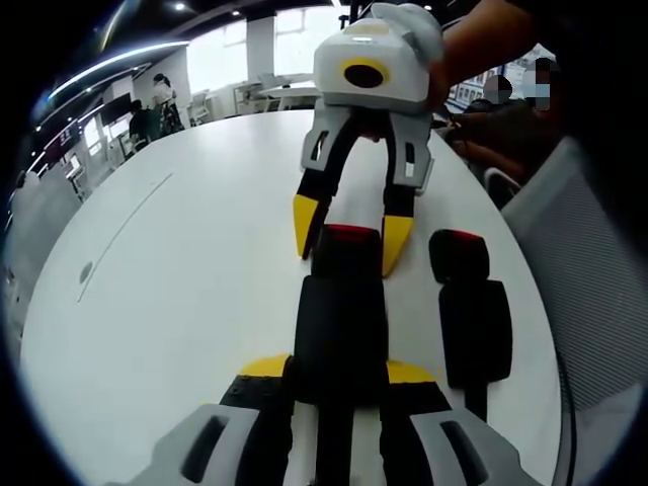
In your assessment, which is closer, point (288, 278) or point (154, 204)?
point (288, 278)

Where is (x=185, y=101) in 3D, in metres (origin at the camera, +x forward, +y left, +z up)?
(2.396, 2.653, 2.814)

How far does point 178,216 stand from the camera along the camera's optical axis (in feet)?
0.714

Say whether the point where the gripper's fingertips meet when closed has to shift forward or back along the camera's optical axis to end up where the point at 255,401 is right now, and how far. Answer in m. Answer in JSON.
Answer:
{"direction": "back", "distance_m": 0.053}

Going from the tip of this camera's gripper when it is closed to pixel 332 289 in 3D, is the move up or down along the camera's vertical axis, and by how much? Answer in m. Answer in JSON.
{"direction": "up", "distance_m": 0.041}

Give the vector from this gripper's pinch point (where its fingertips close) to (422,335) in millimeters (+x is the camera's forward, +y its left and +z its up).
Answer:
(20, -60, 3)

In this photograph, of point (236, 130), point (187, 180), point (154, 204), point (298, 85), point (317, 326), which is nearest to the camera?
point (317, 326)

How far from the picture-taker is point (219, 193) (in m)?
0.244

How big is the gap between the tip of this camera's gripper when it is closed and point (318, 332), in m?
0.026

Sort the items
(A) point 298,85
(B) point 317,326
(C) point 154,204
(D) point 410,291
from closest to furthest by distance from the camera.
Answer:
(B) point 317,326 < (D) point 410,291 < (C) point 154,204 < (A) point 298,85

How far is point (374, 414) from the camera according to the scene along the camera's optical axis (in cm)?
10.2

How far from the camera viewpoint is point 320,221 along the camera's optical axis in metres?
0.169

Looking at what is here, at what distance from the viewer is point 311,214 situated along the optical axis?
158 mm

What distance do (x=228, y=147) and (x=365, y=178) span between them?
0.298 meters

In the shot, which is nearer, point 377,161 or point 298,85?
point 377,161

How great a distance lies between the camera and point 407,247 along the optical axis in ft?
0.616

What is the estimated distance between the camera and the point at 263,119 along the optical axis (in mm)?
494

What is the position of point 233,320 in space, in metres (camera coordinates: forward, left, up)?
(0.140, 0.072, -0.046)

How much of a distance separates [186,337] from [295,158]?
281 millimetres

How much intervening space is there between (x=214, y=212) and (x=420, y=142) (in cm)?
22.3

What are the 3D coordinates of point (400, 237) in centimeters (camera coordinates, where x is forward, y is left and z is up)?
(14.8, -4.8, 1.4)

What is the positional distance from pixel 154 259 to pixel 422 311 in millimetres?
264

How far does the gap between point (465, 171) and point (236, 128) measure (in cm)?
55.4

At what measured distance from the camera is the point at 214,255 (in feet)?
0.584

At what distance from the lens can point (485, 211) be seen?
235 millimetres

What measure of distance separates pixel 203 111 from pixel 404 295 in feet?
14.568

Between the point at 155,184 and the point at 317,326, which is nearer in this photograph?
the point at 317,326
